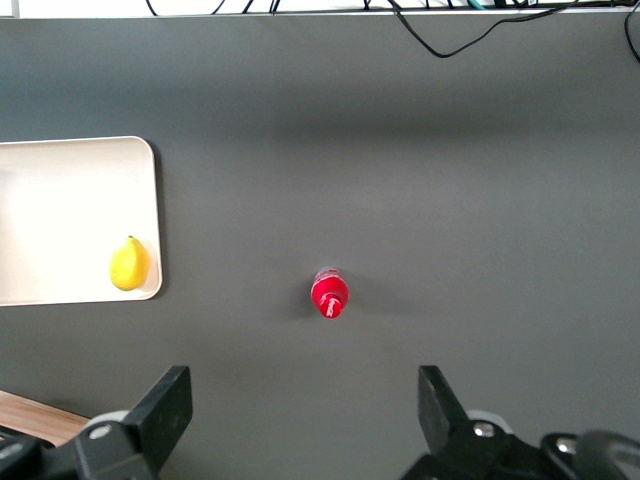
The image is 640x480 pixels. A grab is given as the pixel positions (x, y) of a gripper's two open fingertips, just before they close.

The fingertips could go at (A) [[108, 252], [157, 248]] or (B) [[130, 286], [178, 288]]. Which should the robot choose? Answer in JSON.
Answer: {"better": "A", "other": "finger_hits_object"}

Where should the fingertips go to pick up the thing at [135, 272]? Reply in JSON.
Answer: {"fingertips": [[118, 242], [149, 287]]}

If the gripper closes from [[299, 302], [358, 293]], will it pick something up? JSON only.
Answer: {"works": true}

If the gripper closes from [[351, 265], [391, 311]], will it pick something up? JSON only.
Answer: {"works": false, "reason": "misses"}

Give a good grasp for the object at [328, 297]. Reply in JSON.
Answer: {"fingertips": [[315, 276], [349, 322]]}

